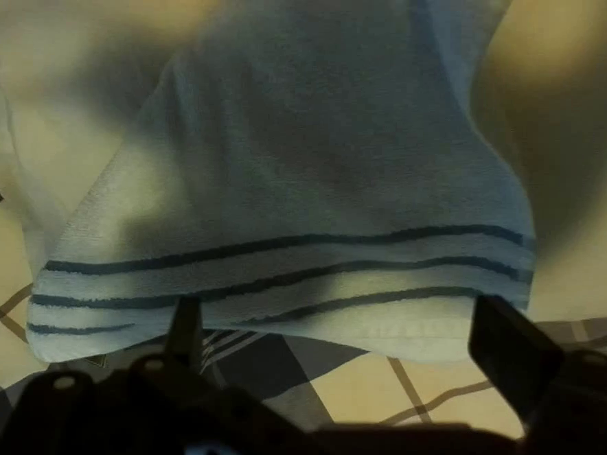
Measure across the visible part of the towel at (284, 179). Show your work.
Physical size ≈ 24.9 cm
Edges: (94, 180), (518, 179)
Apparent size = √((518 − 94)² + (180 − 179)²) = 424 px
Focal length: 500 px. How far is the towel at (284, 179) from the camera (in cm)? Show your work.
Depth = focal length × physical size / apparent size = 500 × 24.9 / 424 = 29.4 cm
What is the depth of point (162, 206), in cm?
30.8
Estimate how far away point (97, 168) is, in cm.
32.4
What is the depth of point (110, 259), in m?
0.319
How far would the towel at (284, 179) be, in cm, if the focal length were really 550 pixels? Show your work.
Depth = focal length × physical size / apparent size = 550 × 24.9 / 424 = 32.3 cm
